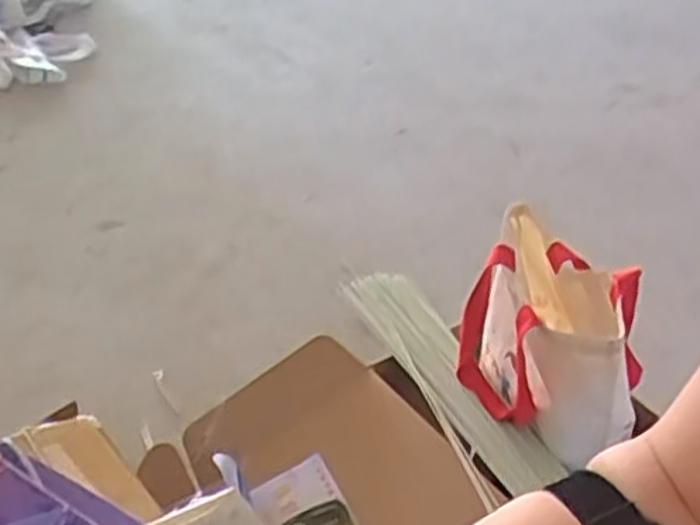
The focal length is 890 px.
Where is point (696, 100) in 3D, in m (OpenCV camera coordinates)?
(0.792, -0.370, 2.022)

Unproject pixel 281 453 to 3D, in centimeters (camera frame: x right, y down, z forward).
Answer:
(-8.1, 22.7, 106.2)

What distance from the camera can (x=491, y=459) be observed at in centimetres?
100.2

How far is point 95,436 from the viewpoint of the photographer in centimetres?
94.8

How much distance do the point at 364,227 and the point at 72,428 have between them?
25.44 inches

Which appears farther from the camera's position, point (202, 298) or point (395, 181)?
point (395, 181)

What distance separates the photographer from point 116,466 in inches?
36.95

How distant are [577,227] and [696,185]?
0.988 ft

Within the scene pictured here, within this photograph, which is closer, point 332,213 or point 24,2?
point 332,213

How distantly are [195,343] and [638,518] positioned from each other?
3.227 ft

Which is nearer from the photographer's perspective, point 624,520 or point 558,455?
point 624,520

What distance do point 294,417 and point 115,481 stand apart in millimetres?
230

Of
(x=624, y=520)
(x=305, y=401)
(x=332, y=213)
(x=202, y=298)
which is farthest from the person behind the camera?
(x=332, y=213)

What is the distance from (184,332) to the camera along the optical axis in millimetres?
1260

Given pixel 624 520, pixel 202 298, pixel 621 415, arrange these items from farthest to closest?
pixel 202 298 > pixel 621 415 > pixel 624 520

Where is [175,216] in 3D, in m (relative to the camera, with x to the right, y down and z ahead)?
(-0.299, -0.079, 1.540)

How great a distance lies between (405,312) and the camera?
1206 millimetres

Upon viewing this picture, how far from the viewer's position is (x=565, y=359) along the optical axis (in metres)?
0.935

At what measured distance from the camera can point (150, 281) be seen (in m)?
1.328

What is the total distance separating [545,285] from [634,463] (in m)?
0.751

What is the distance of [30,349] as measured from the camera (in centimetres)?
118.5

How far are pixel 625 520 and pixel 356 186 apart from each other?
4.133 feet

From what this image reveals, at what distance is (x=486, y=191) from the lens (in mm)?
1605
